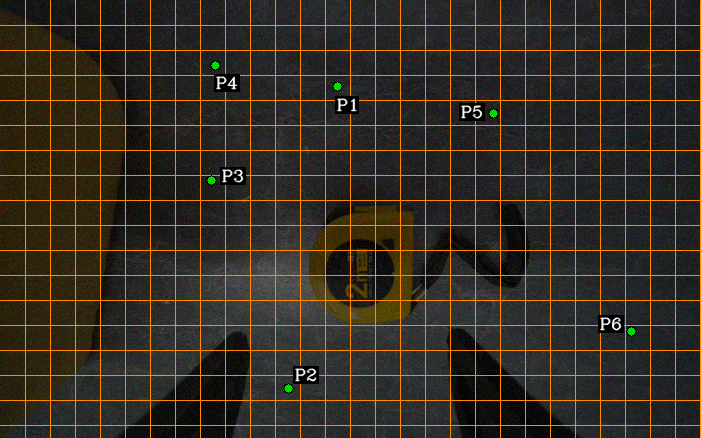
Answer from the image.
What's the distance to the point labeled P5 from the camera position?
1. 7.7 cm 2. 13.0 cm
2.

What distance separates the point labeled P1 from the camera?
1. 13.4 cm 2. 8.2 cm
1.

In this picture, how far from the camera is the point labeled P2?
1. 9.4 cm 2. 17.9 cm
2.

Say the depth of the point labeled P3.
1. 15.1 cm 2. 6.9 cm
1.

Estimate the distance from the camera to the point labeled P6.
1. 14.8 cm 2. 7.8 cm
1.

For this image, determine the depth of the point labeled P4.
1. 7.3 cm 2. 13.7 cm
2.

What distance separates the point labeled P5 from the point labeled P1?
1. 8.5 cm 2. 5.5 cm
1.

